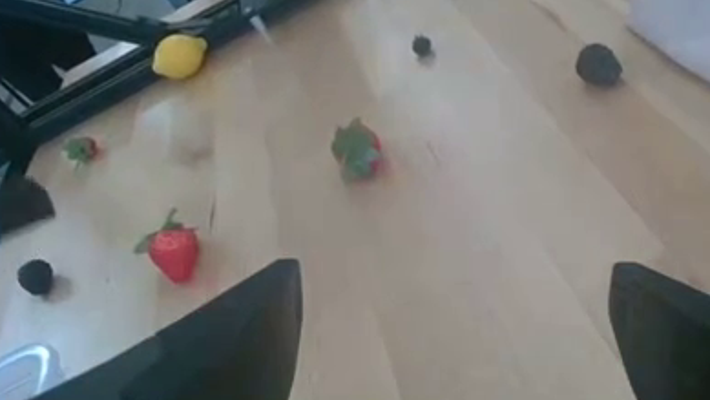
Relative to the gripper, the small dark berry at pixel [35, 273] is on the left.
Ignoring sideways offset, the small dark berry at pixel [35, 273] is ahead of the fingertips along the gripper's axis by 30.3 centimeters.
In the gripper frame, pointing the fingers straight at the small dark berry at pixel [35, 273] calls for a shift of 29.4 centimeters left and 15.5 centimeters down.
